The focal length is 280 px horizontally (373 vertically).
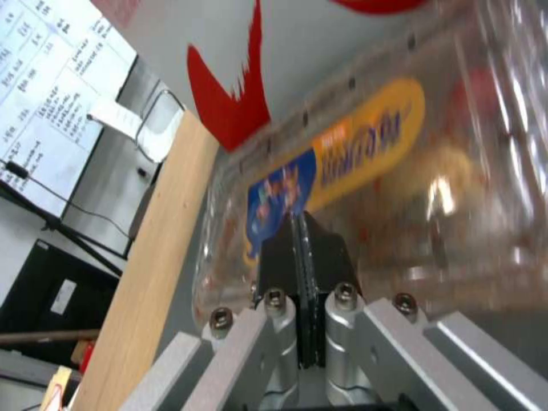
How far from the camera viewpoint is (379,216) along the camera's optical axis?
15.0 centimetres

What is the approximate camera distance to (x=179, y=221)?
381mm

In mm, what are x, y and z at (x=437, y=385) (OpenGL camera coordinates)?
(38, -31, -63)

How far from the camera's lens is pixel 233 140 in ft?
0.970

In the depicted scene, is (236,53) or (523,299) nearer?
(523,299)

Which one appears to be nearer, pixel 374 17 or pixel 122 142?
pixel 374 17

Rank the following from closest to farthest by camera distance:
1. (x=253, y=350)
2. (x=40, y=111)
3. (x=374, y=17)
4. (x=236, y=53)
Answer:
(x=253, y=350) → (x=374, y=17) → (x=236, y=53) → (x=40, y=111)

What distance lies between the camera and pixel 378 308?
8.6 centimetres

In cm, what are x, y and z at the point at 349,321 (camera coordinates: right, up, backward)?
(2.5, -2.8, -9.2)

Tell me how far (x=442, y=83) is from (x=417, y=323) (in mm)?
115

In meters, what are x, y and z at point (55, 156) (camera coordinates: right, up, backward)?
(-1.483, 0.258, -1.877)

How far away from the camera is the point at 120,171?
2.380m

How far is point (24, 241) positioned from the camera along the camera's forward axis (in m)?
1.882

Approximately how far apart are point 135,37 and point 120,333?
0.985 feet

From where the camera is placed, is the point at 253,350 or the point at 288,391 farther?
the point at 288,391

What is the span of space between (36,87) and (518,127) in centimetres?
249.1

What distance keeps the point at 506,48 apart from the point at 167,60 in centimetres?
24.2

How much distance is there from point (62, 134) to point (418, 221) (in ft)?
7.835

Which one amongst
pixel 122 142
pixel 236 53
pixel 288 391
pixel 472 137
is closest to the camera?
pixel 288 391

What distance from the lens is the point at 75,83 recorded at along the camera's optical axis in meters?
2.018

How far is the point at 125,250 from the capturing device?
88.50 inches

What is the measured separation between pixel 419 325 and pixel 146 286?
37.4cm

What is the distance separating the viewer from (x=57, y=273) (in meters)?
1.991
